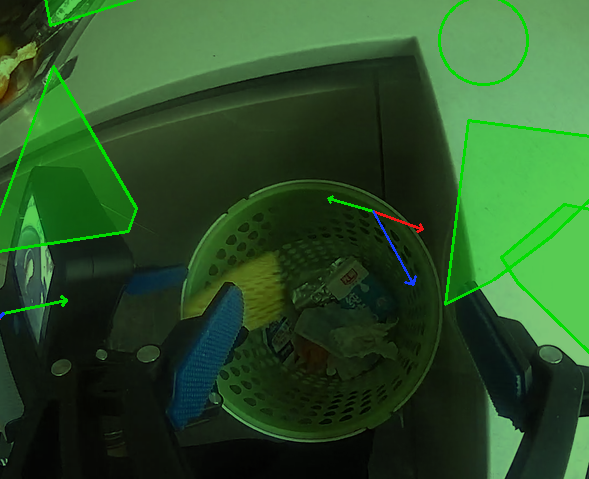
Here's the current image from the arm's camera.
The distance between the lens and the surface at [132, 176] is 0.401 meters.
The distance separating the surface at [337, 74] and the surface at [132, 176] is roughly 0.297 meters.
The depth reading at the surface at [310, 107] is 0.281 meters.
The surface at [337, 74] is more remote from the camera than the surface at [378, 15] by 0.054 meters.
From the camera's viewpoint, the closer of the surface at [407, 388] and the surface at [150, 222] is the surface at [407, 388].
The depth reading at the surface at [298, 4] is 0.224 meters.
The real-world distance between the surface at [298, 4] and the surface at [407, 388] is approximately 0.342 meters.
